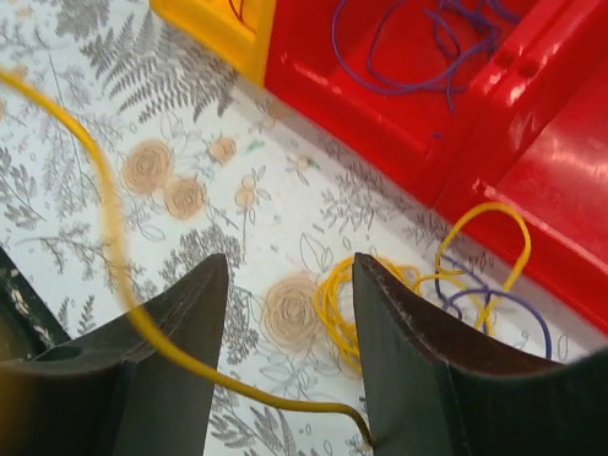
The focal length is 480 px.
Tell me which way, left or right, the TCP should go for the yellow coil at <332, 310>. Right.
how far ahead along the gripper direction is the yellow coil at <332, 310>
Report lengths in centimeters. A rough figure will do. About 4 centimeters.
